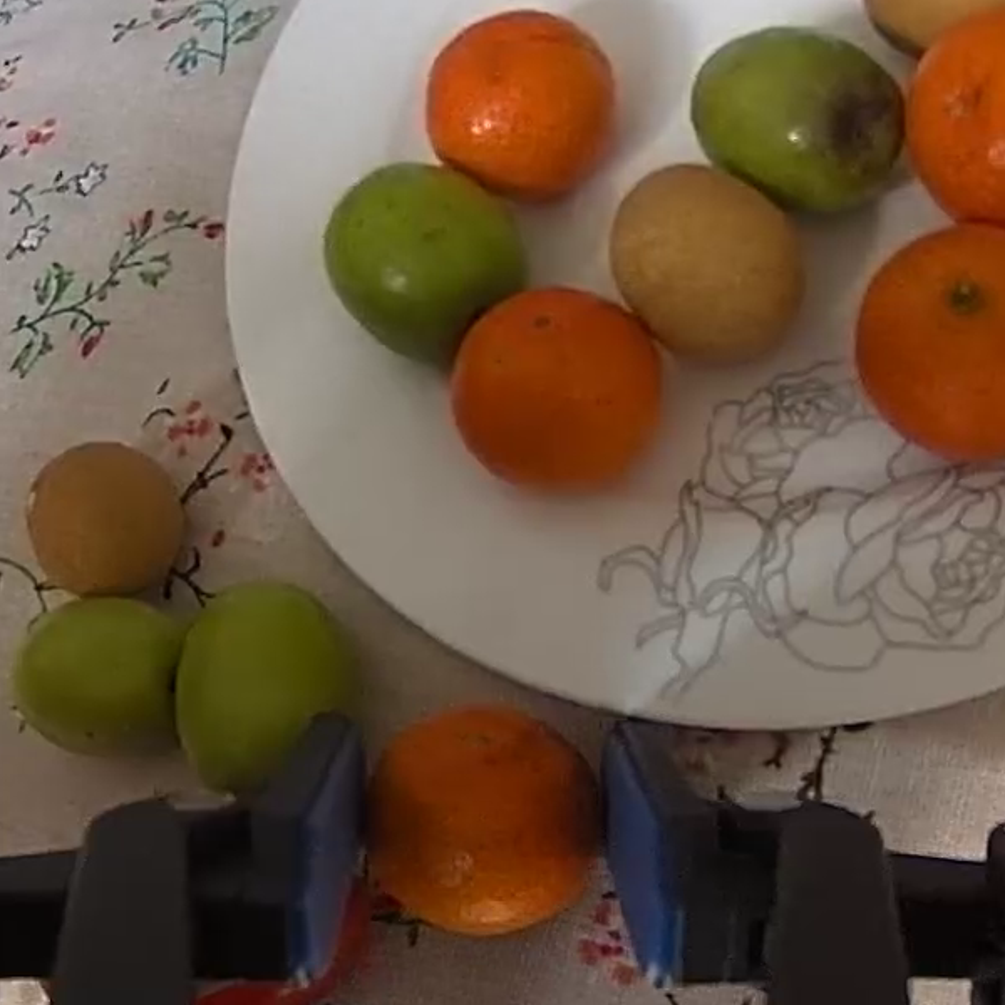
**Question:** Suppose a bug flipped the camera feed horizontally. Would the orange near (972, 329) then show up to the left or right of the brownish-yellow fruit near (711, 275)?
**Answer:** left

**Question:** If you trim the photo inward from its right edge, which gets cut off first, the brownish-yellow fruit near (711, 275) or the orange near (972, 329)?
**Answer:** the orange

